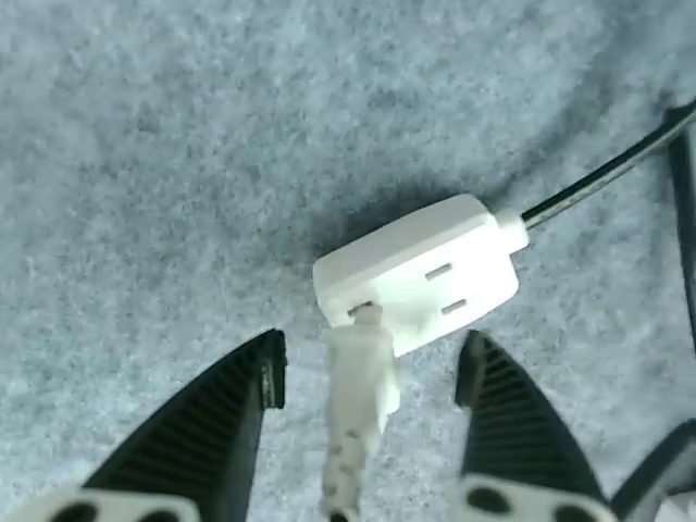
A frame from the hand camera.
Prompt: which of the white outlet socket seen at (425, 271) and the point at (599, 336) does the camera see from farther away
Response: The point at (599, 336)

Prompt: What is the distance between the white outlet socket seen at (425, 271) and the point at (120, 480), measured point to point?
Response: 9 cm

Prompt: From this vantage point, how far off is the point at (285, 34)?
Response: 13 cm

Prompt: the point at (45, 388) vs the point at (120, 480), which is further away
Response: The point at (45, 388)

Prompt: The point at (312, 402) and the point at (525, 30): which one is nearer to the camera?
Response: The point at (525, 30)

Prompt: How far off is the point at (422, 284) from whoever took this picture?
Response: 13 cm

Prompt: The point at (312, 402) and the point at (525, 30): distance?
Response: 14 cm

